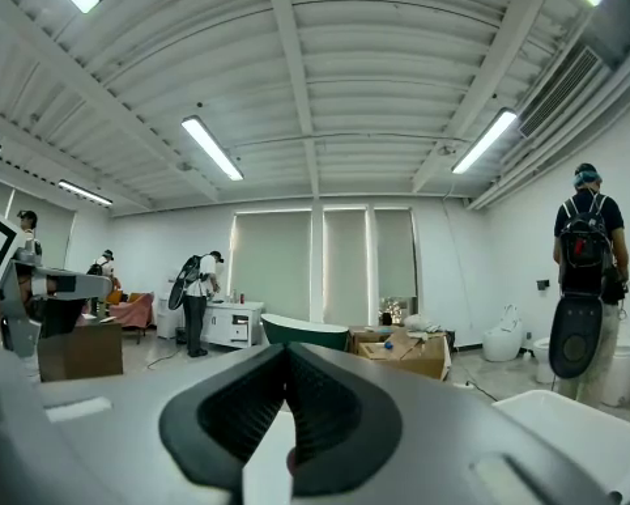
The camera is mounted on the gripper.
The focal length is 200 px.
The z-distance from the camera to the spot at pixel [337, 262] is 3.26 meters.
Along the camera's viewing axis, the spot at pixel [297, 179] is 3.05 meters out.
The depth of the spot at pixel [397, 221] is 3.31 meters.
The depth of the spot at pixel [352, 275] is 3.21 meters.
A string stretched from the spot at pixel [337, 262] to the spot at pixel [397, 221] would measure 1.26 meters.
